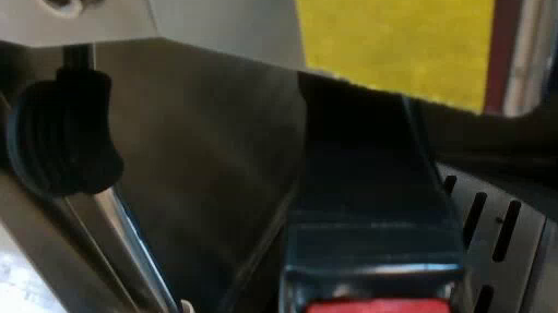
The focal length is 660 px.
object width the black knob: 2.2 cm.
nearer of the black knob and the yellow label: The yellow label.
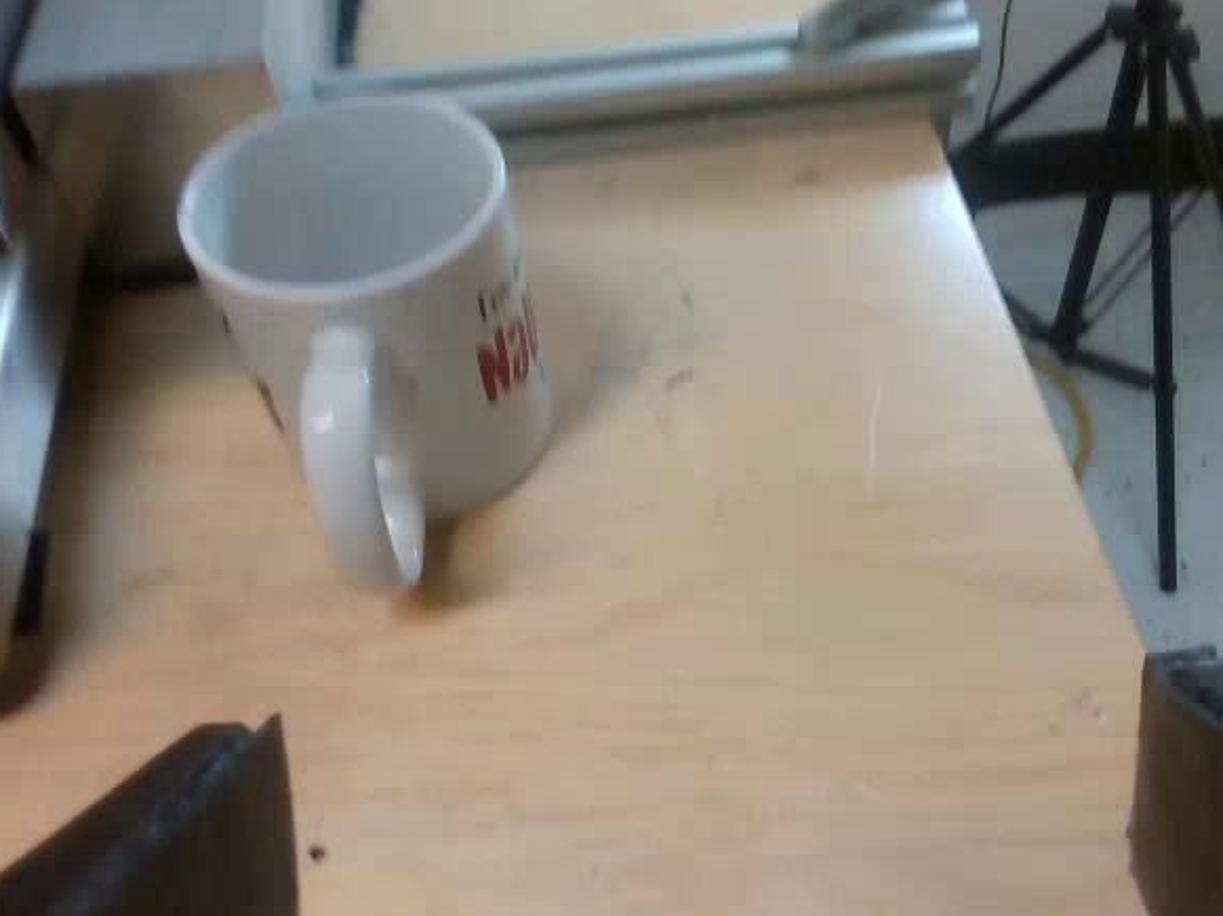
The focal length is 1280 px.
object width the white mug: 7.5 cm.
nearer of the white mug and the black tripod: The white mug.
